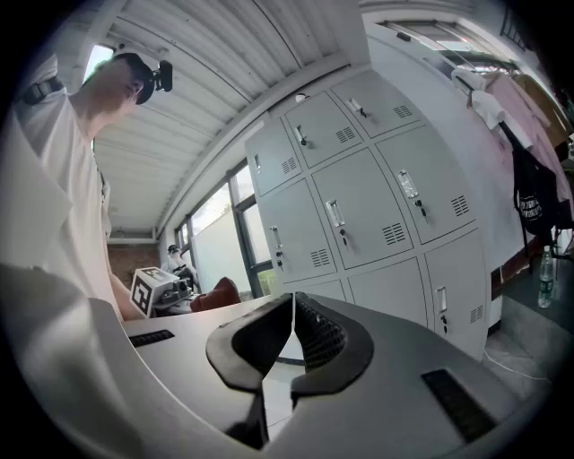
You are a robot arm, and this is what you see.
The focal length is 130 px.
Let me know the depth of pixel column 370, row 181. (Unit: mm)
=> approx. 419 mm
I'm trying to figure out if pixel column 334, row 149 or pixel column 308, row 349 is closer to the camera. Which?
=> pixel column 308, row 349
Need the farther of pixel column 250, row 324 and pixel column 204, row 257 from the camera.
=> pixel column 204, row 257
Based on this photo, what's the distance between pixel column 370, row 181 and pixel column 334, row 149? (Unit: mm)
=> approx. 201 mm
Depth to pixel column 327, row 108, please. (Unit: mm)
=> approx. 505 mm
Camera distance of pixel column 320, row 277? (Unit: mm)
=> approx. 486 mm
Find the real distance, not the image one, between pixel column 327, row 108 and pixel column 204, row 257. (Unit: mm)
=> approx. 2805 mm
